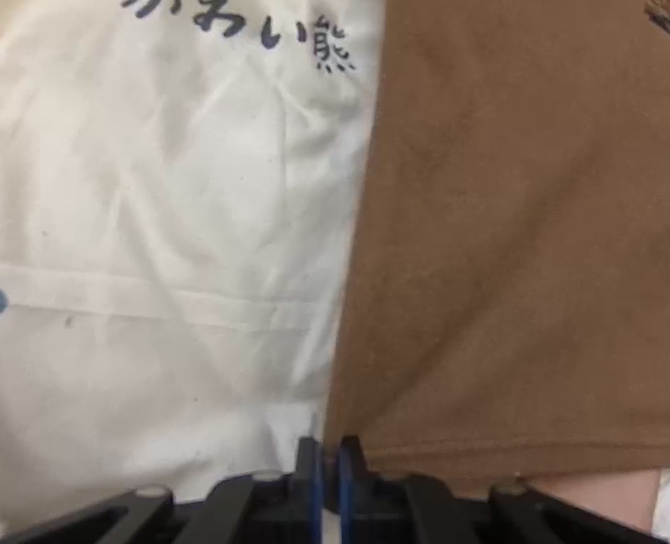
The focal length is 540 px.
Question: Check whether the distance from the camera to pixel column 392, row 17 is below 42cm. Answer yes or no.
Answer: Yes.

Question: Check whether the distance from the camera to pixel column 589, row 284 is below 13cm. Answer yes or no.
Answer: No.

Question: Check whether the distance from the camera to pixel column 462, row 47 is below 11cm. Answer yes or no.
Answer: No.

Question: Check whether the distance from the camera to pixel column 374, row 363 is below 22cm. Answer yes or no.
Answer: Yes.

Question: Check whether the distance from the camera to pixel column 166, row 102 is below 20cm. Answer yes or no.
Answer: Yes.

Question: Check whether the distance from the camera to pixel column 614, row 375 is below 14cm. Answer yes or no.
Answer: No.

Question: Tell me the distance from the camera to pixel column 279, row 208.
Answer: About 18.4cm.

